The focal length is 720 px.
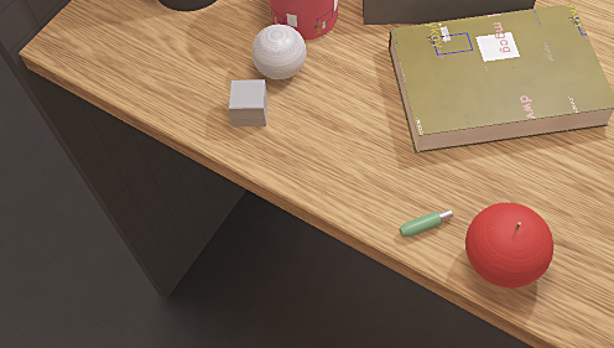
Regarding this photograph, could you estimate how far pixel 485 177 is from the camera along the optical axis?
68.8cm

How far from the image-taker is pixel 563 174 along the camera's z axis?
2.250ft

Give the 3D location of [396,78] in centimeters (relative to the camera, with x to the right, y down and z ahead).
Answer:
(9.4, -10.0, 74.7)

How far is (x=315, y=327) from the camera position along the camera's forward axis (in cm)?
144.8

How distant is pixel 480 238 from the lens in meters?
0.598

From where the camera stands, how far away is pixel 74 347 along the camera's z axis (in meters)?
1.450

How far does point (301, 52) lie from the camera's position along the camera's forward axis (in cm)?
72.0

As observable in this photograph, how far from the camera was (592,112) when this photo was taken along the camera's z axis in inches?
26.94

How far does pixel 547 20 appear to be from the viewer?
734 mm
